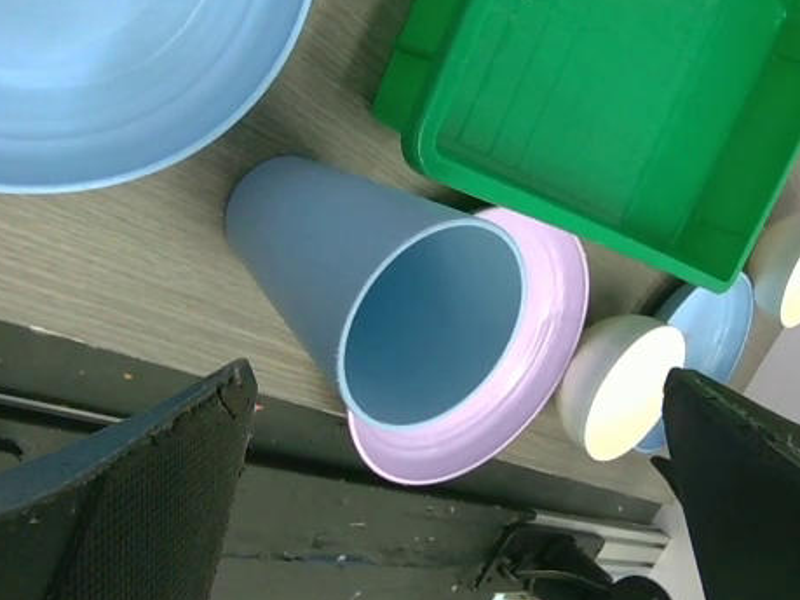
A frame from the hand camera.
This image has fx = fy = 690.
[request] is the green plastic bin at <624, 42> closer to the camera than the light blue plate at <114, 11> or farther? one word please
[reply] farther
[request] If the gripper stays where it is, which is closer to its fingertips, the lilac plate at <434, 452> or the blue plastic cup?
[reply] the blue plastic cup
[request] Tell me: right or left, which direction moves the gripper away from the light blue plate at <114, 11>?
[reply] right
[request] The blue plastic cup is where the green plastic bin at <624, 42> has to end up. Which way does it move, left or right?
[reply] left
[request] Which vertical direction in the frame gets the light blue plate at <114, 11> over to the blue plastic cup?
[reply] down
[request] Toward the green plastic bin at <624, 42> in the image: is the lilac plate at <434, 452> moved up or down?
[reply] up
